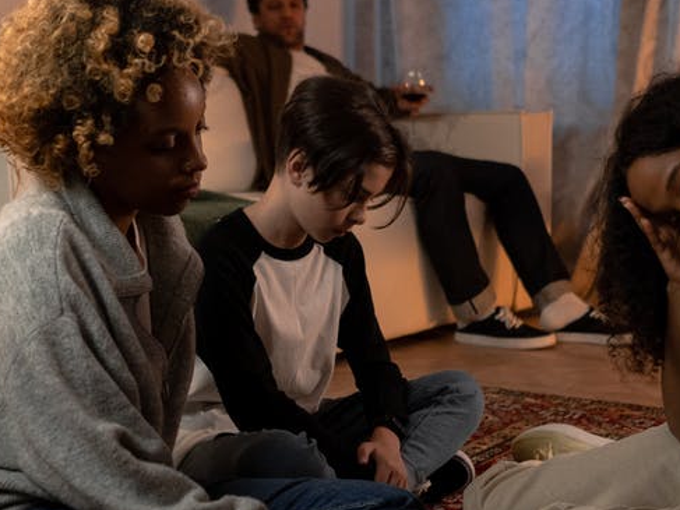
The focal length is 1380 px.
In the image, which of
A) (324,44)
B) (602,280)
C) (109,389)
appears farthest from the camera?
(324,44)

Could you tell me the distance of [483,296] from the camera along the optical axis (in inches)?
152

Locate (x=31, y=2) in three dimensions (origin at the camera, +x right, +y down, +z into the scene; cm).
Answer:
(-32, -26, 140)

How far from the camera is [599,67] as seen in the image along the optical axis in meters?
4.80

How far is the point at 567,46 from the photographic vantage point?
481cm

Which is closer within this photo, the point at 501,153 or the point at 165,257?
the point at 165,257

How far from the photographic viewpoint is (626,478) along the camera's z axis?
1.96m

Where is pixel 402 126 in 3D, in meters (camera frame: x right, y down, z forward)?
(0.19, -0.39, 4.28)

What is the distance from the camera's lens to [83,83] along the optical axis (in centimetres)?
135

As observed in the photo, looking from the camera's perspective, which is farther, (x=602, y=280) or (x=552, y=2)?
(x=552, y=2)

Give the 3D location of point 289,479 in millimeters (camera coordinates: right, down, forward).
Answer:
(-60, 267, 1644)

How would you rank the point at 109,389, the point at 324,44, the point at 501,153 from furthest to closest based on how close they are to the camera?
the point at 324,44
the point at 501,153
the point at 109,389

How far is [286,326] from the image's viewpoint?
2.07 meters

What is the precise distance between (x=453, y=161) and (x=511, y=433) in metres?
1.35

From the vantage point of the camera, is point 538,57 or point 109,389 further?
point 538,57

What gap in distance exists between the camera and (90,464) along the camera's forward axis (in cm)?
131

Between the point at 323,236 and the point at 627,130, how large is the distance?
54 centimetres

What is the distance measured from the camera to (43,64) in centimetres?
136

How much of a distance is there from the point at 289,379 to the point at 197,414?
0.17 m

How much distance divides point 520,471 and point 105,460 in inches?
37.7

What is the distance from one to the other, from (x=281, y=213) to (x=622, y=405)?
50.8 inches

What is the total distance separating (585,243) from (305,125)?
2.85 metres

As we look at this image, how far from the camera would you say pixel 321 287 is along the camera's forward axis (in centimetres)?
213
